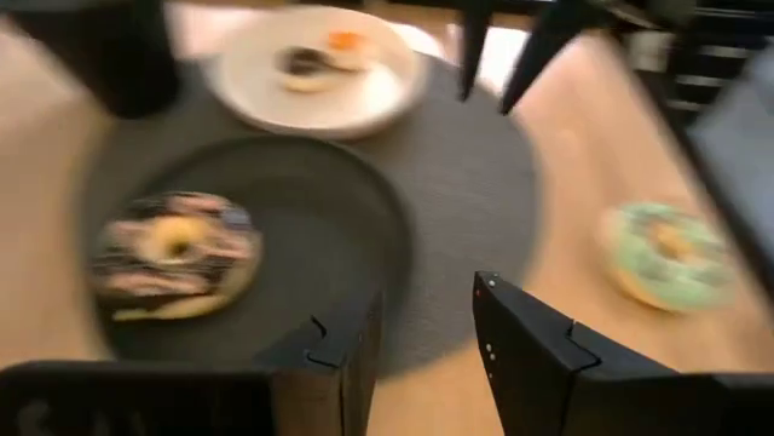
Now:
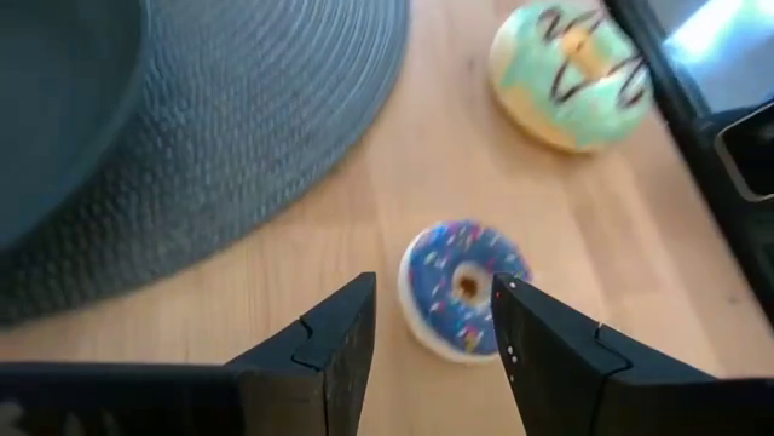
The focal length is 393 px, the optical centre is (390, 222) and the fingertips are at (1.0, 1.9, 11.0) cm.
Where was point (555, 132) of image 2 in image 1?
[648, 295]
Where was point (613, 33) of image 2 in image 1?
[697, 230]
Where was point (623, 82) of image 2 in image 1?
[703, 264]
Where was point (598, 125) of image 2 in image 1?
[680, 293]
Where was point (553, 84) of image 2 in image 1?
[641, 262]
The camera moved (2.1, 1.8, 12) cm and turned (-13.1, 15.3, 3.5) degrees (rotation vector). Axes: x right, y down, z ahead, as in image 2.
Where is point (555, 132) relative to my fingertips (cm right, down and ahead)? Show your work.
In image 1: (648, 295)
Lens distortion: small
Without the rotation = (648, 295) rotated by (13.1, -15.3, -3.5) degrees = (516, 190)
Disparity in y = 190 - 132 = 58 px
Pixels from centre = 190 - 222 = -32 px
Depth = (focal length × move down - pixels from centre × move ahead) / disparity = (393 × 1.8 - (-32) × 12) / 58 = (707.4 - (-384)) / 58 = 1091.4 / 58 = 18.8 cm
Right of the camera = (x - centre x) × depth / focal length = (555 - 390) × 18.8 / 393 = 7.9 cm
Down from the camera = (y - centre y) × depth / focal length = (132 - 222) × 18.8 / 393 = -4.3 cm
From the fingertips = (right, down, depth) - fingertips = (7.9, -4.3, 18.8) - (1.0, 1.9, 11.0) = (6.9, -6.2, 7.8) cm
Between the fingers? no
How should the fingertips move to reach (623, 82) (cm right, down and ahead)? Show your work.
In image 1: (703, 264)
Lens distortion: small
Without the rotation = (703, 264) rotated by (13.1, -15.3, -3.5) degrees = (559, 160)
Disparity in y = 160 - 82 = 78 px
Pixels from centre = 160 - 222 = -62 px
Depth = (focal length × move down - pixels from centre × move ahead) / disparity = (393 × 1.8 - (-62) × 12) / 78 = (707.4 - (-744)) / 78 = 1451.4 / 78 = 18.6 cm
Right of the camera ≈ 11.2 cm
Down from the camera ≈ -6.7 cm
From the fingertips = (right, down, depth) - fingertips = (11.2, -6.7, 18.6) - (1.0, 1.9, 11.0) = (10.2, -8.6, 7.6) cm
Between the fingers? no
